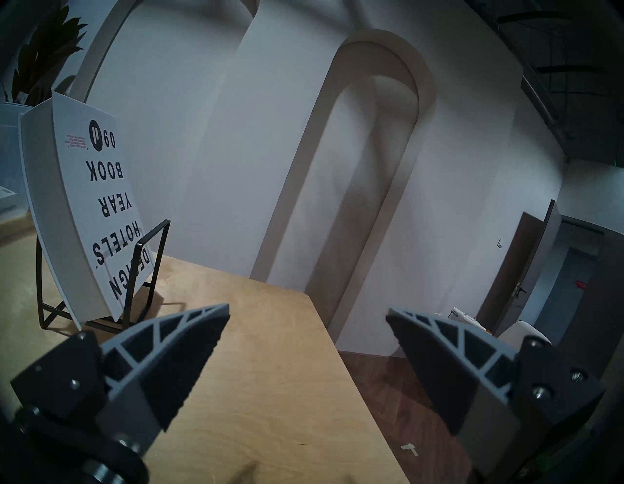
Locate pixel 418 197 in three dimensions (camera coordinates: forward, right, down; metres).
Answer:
(1.646, 0.784, -0.311)

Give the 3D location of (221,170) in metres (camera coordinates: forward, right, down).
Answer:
(1.252, -0.472, -0.383)

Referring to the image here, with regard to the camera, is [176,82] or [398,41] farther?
[398,41]

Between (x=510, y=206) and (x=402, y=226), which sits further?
(x=510, y=206)

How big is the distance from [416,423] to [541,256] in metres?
2.439

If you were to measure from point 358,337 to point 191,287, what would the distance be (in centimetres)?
167.0

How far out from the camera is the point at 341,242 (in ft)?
5.878

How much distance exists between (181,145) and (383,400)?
78.74 inches

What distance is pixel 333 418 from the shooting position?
0.278 m

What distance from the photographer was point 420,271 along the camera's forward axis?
184.0 cm

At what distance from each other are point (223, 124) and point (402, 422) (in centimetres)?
196.9

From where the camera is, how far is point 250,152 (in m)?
1.266

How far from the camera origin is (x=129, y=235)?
27.5 cm

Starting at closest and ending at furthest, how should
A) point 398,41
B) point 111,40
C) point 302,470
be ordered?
point 302,470, point 111,40, point 398,41

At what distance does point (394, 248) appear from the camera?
67.00 inches

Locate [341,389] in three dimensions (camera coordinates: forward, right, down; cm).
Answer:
(33.7, 5.0, 22.2)

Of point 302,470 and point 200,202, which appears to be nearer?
point 302,470

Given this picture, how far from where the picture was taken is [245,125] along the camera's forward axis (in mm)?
1221

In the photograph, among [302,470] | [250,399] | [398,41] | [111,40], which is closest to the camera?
[302,470]

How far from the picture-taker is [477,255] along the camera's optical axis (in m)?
2.268

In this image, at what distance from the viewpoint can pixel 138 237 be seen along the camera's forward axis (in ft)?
0.992

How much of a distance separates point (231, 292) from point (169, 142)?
48.63 inches

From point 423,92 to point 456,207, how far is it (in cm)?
90.9
